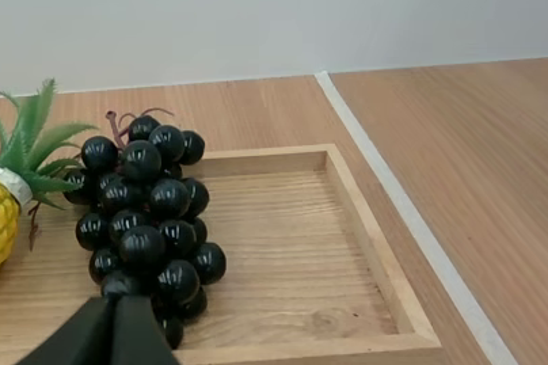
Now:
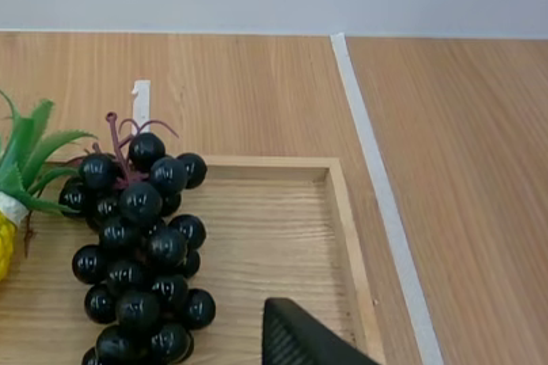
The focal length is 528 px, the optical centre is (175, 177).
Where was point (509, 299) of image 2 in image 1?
[538, 250]
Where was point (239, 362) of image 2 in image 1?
[258, 320]
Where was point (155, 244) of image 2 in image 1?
[157, 195]
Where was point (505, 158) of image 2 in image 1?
[501, 142]
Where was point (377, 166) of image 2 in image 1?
[376, 159]
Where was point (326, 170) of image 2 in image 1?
[324, 154]
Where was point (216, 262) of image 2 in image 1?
[225, 239]
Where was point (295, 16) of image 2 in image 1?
[278, 59]
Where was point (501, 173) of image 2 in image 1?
[500, 154]
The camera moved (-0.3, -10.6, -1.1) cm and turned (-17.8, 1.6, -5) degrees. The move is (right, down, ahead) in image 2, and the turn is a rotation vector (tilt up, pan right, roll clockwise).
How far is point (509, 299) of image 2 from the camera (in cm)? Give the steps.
Same point in image 1: (538, 250)
Lens distortion: small
Corrected for the turn = (538, 250) rotated by (17.8, -1.6, 5) degrees = (515, 115)
Parallax in y = 115 - 299 = -184 px
Pixels from centre = 115 - 177 = -62 px
Depth = (focal length · move down - pixels from centre · move ahead) / parallax = (528 · (-10.6) - (-62) · (-1.1)) / (-184) = (-5596.8 - 68.2) / (-184) = -5665 / (-184) = 30.8 cm
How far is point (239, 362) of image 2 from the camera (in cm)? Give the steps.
Same point in image 1: (258, 320)
Lens distortion: small
Corrected for the turn = (258, 320) rotated by (17.8, -1.6, 5) degrees = (235, 158)
Parallax in y = 158 - 362 = -204 px
Pixels from centre = 158 - 177 = -19 px
Depth = (focal length · move down - pixels from centre · move ahead) / parallax = (528 · (-10.6) - (-19) · (-1.1)) / (-204) = (-5596.8 - 20.9) / (-204) = -5617.7 / (-204) = 27.5 cm
